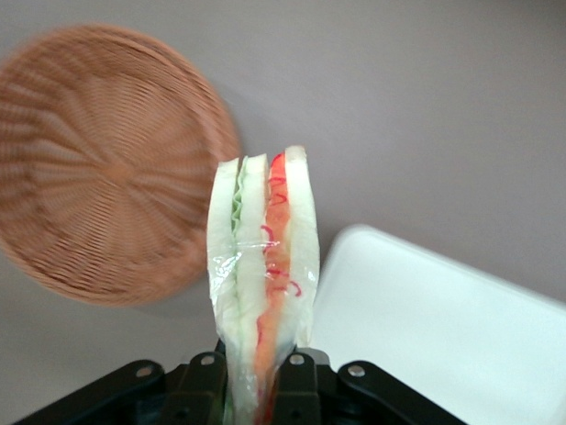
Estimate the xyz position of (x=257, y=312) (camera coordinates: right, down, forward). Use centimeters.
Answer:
(-0.9, 3.5, 12.6)

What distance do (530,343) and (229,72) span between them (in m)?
0.50

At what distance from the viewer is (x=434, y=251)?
0.43 meters

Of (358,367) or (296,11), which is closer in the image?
(358,367)

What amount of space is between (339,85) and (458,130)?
14.9 centimetres

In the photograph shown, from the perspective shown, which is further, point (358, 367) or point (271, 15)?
point (271, 15)

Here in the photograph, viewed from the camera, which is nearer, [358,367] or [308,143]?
[358,367]

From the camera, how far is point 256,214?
14.6cm

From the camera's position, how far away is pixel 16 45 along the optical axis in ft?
1.36

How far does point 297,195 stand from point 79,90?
1.207 ft

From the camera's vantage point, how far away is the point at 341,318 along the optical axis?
44.8 cm

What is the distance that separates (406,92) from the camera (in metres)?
0.41

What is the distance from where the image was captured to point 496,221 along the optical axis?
1.401ft

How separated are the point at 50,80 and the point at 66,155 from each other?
8.2cm

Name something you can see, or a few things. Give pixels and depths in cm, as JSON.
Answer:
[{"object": "basket", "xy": [94, 167], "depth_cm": 41.8}, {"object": "sandwich", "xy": [264, 267], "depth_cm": 13.3}]

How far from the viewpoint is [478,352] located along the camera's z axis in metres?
0.45

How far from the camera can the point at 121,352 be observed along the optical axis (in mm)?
465

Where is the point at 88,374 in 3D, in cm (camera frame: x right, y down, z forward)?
(-25.8, 21.6, 47.1)
